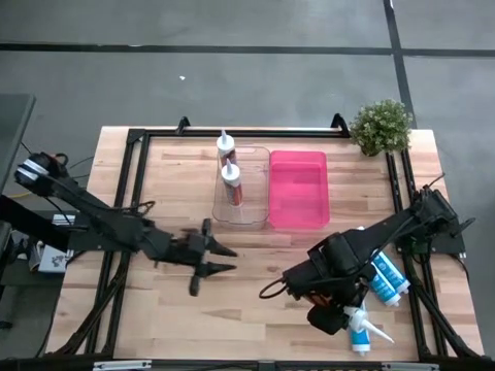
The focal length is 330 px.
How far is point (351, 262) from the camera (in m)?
0.560
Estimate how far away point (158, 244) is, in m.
0.679
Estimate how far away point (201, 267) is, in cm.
74.5
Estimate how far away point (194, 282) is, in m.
0.715
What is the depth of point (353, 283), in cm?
66.5
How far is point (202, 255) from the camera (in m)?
0.778
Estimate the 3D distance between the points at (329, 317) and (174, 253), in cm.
36.1
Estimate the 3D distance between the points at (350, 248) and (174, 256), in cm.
39.1
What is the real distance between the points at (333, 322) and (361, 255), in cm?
16.8
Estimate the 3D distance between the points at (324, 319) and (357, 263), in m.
0.166
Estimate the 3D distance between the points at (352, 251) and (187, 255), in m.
0.352
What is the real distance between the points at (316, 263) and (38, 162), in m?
0.615
